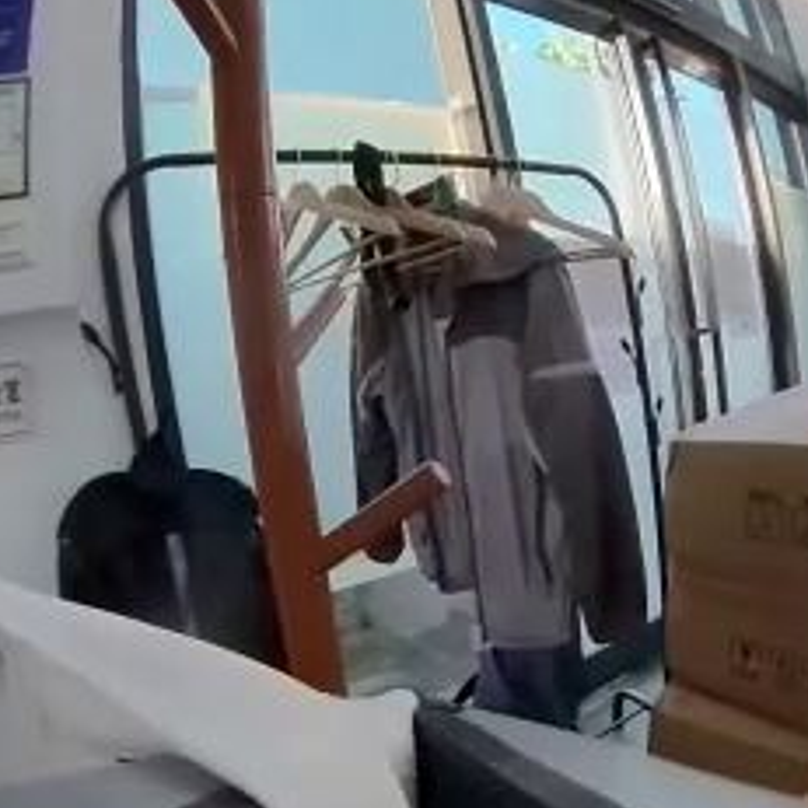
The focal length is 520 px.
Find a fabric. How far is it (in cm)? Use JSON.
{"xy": [470, 355], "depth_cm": 90.3}
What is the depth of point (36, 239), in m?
0.649
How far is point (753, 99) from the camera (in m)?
2.254
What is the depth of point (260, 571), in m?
0.650
